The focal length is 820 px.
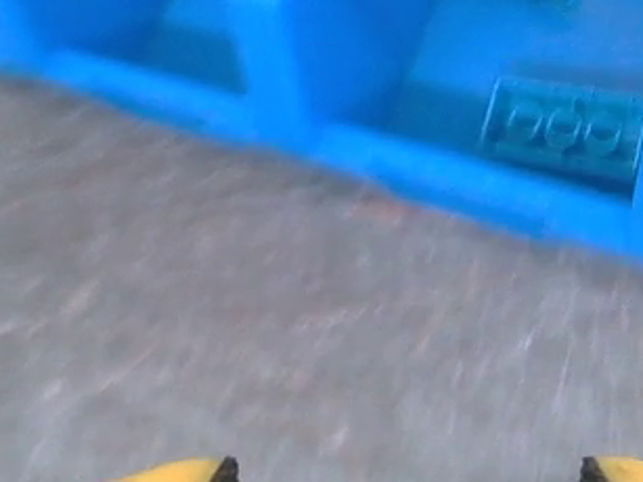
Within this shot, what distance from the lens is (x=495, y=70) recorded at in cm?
36.1

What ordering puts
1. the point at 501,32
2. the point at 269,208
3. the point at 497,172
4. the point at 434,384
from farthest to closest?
the point at 269,208
the point at 501,32
the point at 434,384
the point at 497,172

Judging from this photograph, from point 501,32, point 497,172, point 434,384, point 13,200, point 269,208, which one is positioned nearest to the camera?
point 497,172

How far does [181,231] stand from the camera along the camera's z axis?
1.352 feet

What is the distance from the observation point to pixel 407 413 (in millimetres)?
342

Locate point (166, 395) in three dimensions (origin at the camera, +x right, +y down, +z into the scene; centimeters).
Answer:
(-7.0, 7.0, 39.2)

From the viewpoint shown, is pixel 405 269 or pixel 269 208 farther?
pixel 269 208

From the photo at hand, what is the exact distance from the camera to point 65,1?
0.396m

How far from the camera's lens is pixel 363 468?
345mm

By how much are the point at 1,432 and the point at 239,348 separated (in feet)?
0.442

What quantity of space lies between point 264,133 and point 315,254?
69 mm

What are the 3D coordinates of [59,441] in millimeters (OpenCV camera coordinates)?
(-123, 94, 410)

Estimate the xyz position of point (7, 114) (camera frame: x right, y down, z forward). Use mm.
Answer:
(-178, -73, 482)

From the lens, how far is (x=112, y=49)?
16.85 inches

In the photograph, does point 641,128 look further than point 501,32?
No

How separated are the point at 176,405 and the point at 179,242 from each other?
78mm

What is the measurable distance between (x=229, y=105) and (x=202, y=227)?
8.0 centimetres

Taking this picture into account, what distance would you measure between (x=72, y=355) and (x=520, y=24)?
0.268m

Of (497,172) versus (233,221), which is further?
(233,221)

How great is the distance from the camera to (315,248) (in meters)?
0.379

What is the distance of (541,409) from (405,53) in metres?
0.167

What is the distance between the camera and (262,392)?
14.64 inches

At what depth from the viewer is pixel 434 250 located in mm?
355
